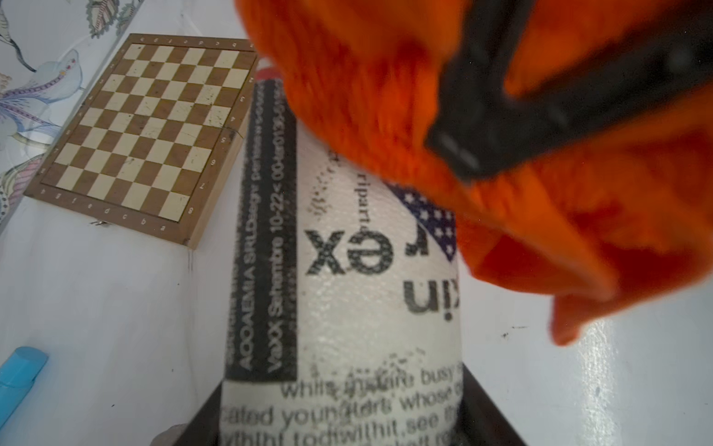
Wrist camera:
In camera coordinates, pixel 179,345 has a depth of 27.0 cm.
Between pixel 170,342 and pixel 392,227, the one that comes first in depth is pixel 392,227.
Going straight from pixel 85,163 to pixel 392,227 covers 42.0 cm.
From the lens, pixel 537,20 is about 4.8 cm away.
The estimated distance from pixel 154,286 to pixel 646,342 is 39.2 cm.
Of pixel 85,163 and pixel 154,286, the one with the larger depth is pixel 85,163.
